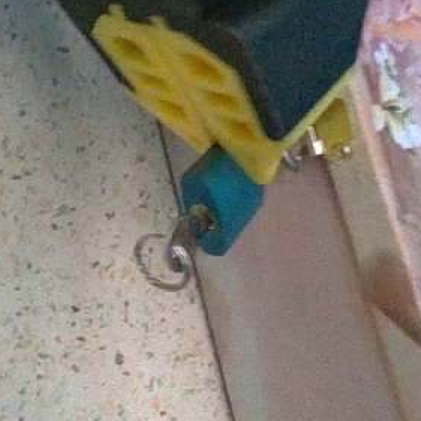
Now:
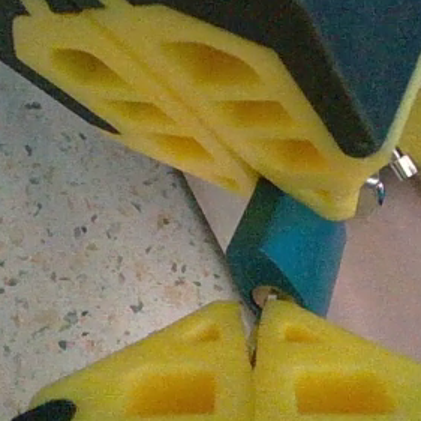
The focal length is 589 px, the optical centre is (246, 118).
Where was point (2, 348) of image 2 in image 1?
[13, 216]
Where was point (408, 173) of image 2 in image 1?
[317, 152]
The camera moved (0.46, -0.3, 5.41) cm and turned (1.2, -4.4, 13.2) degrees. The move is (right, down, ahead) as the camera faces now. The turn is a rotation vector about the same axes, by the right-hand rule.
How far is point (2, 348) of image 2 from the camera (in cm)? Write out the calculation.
Match in image 1: (13, 216)
Lens distortion: small
Corrected for the turn = (13, 216) rotated by (-1.2, 4.4, -13.2) degrees = (92, 271)
Disparity in x = 92 - 2 = 90 px
Pixels from centre = 92 - 246 = -154 px
Depth = (focal length · move right - pixels from centre · move ahead) / disparity = (589 · 0.46 - (-154) · 5.41) / 90 = (270.94 - (-833.14)) / 90 = 1104.08 / 90 = 12.3 cm
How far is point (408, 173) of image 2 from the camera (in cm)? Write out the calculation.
Match in image 1: (317, 152)
Lens distortion: small
Corrected for the turn = (317, 152) rotated by (-1.2, 4.4, -13.2) degrees = (371, 142)
Disparity in x = 371 - 408 = -37 px
Pixels from centre = 371 - 246 = 125 px
Depth = (focal length · move right - pixels from centre · move ahead) / disparity = (589 · 0.46 - 125 · 5.41) / (-37) = (270.94 - 676.25) / (-37) = -405.31 / (-37) = 11.0 cm
